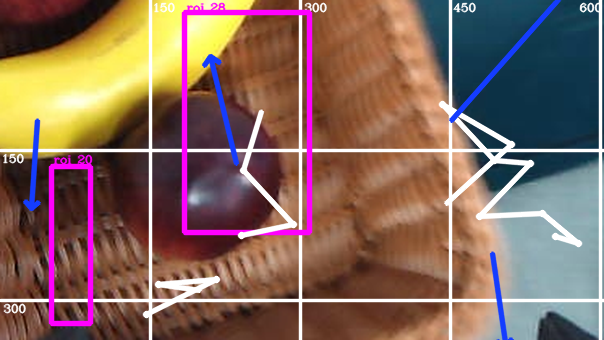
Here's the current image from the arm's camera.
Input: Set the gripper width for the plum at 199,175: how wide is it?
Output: 5.9 cm
